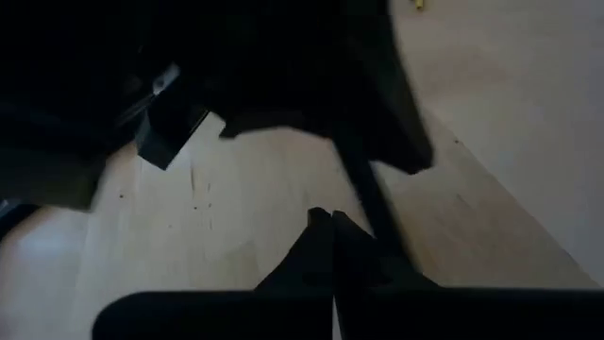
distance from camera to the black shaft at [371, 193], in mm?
106 mm
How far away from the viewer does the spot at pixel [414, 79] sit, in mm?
190 mm
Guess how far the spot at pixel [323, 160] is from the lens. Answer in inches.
7.7 in
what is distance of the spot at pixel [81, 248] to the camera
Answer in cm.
28.4 cm
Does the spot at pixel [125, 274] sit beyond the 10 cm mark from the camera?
yes
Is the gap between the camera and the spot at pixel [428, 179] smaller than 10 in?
yes
